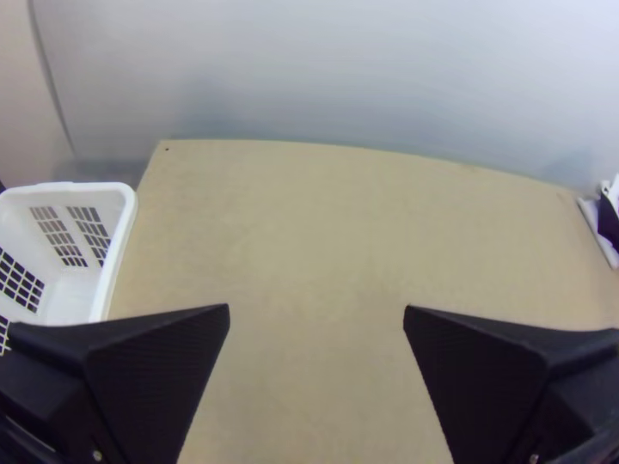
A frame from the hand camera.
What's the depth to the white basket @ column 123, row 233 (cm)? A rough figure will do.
About 35 cm.
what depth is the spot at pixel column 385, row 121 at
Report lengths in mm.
About 601 mm.
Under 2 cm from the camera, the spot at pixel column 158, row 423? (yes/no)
No.
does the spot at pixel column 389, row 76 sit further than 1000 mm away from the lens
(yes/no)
No.
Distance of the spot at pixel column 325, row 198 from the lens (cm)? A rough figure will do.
About 44 cm.
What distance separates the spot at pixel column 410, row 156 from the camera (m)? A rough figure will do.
About 0.52 m.
